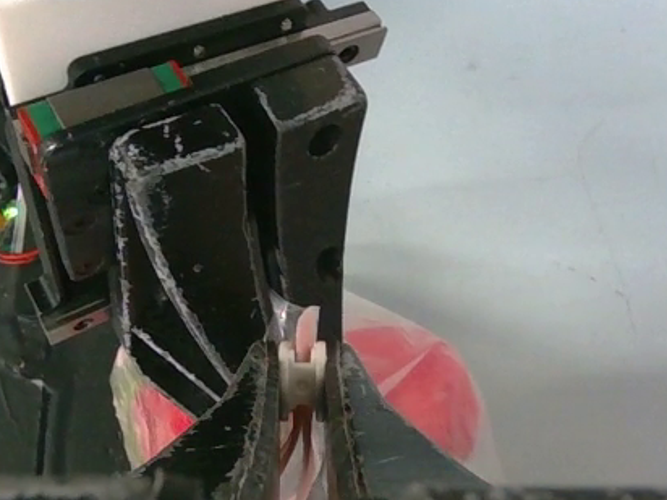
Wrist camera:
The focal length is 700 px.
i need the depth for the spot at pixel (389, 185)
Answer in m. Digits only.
0.504
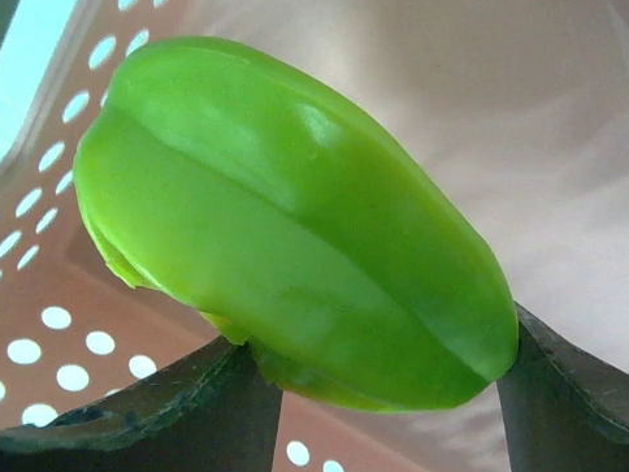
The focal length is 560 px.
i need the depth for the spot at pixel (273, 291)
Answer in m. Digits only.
0.095
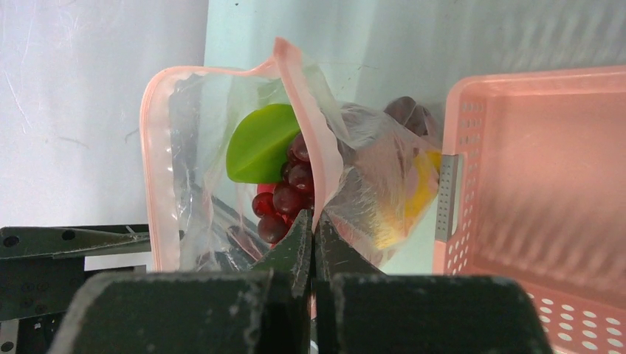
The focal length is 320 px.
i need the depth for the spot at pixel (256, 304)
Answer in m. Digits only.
0.032
